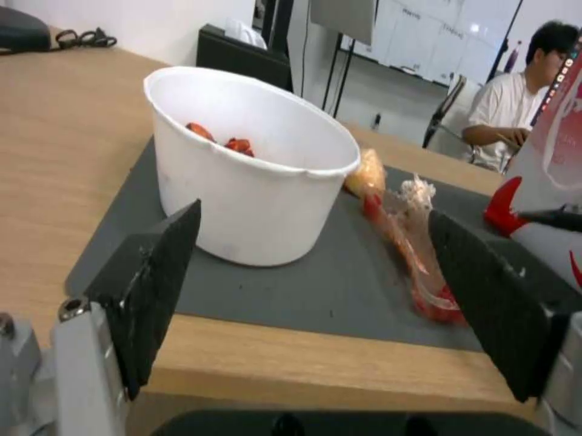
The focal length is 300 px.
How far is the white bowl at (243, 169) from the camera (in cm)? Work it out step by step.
True size ≈ 17.7 cm
Endpoints: (153, 121), (327, 214)
Size in the image = √((327 - 153)² + (214 - 121)²) = 197 px
Depth = focal length · true size / size in the image = 300 · 17.7 / 197 = 27.0 cm
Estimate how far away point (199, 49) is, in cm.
62.2
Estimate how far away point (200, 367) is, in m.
0.21
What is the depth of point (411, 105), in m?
3.23
